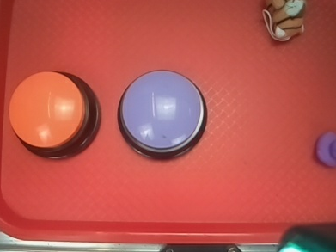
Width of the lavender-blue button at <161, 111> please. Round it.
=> 3 inches.
